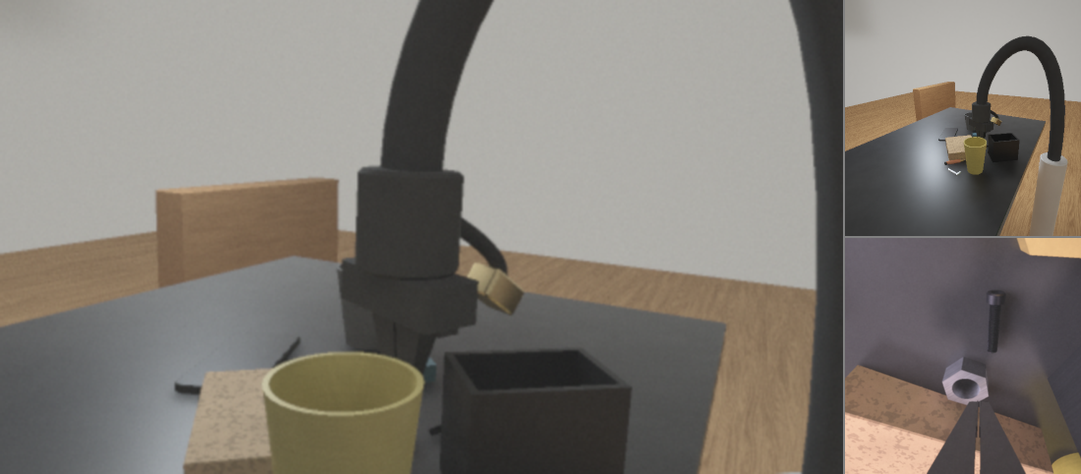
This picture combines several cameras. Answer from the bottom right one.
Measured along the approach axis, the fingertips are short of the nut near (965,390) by 1.8 centimetres.
